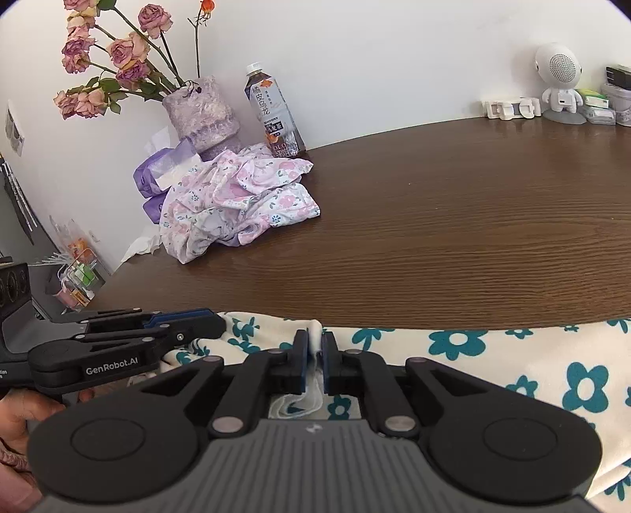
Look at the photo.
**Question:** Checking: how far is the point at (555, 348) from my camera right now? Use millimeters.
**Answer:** That's 100 mm.

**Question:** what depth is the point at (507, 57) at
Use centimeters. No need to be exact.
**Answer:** The camera is 32 cm from the point at (507, 57).

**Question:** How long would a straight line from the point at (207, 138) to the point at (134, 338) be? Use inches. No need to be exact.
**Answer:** About 19 in apart.

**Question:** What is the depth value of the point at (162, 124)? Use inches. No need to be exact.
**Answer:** That's 27 in.

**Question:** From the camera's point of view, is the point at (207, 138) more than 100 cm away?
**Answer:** No

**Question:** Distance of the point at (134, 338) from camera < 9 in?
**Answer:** Yes

